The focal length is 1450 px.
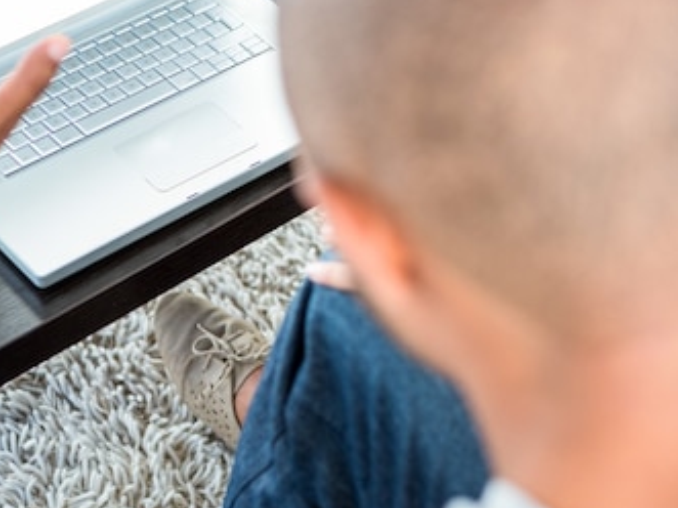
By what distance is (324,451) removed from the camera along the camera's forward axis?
113cm

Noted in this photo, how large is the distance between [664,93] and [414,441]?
45cm

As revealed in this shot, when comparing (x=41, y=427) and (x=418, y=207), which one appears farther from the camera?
(x=41, y=427)

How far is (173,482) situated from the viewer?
1.66 metres

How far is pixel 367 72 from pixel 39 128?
0.78 meters

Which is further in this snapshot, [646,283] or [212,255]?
[212,255]

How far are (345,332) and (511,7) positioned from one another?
0.54 metres

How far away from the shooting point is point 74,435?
1708 mm

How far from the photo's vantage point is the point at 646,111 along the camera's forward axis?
61 centimetres

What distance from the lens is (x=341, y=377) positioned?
1104 millimetres

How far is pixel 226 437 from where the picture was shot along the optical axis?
1.66 m

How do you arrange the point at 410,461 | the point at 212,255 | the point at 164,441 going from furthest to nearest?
the point at 164,441 > the point at 212,255 > the point at 410,461

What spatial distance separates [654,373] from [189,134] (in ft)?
2.47

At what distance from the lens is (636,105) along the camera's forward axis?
60cm

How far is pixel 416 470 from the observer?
1017 mm

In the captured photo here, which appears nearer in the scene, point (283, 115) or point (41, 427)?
point (283, 115)

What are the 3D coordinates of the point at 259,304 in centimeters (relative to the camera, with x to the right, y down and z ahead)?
(-10, 6, 184)

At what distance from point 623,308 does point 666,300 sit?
0.8 inches

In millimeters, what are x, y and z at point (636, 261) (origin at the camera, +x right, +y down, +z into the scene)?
(127, 3, 617)

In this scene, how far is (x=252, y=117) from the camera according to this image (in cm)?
133

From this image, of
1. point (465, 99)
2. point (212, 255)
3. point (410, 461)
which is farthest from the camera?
point (212, 255)

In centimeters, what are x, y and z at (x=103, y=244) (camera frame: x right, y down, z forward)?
(-19, -1, 122)

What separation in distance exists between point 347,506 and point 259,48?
473 mm
